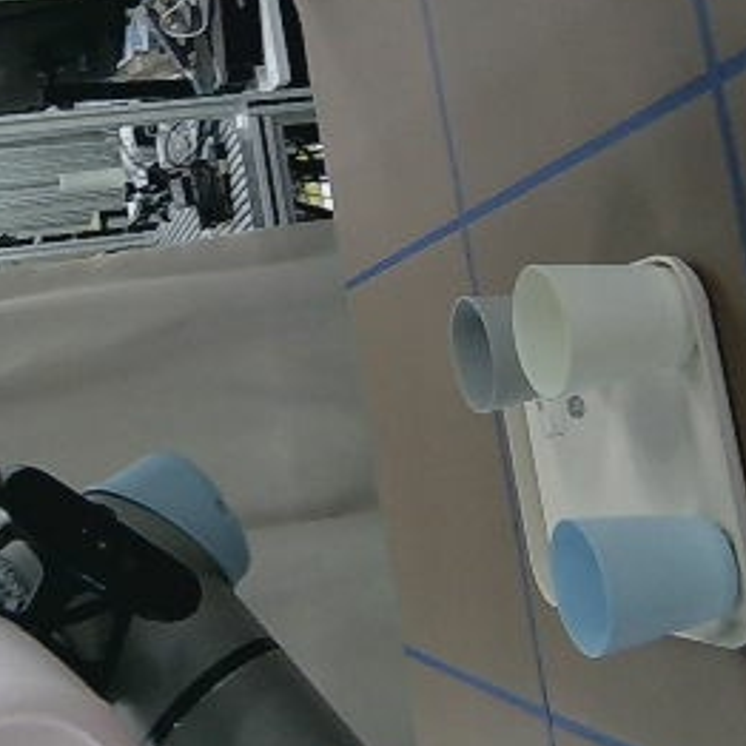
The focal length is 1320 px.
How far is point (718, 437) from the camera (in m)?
0.727
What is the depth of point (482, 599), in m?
1.147
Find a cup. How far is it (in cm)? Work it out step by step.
Position in the image: (639, 576)
Opposite edges: (557, 590), (738, 575)
Size in the image = √((738 − 557)² + (590 − 575)²) = 182 px
Physical size ≈ 10.1 cm
Depth = focal length × physical size / size in the image = 1320 × 10.1 / 182 = 73.3 cm
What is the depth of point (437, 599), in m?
1.278
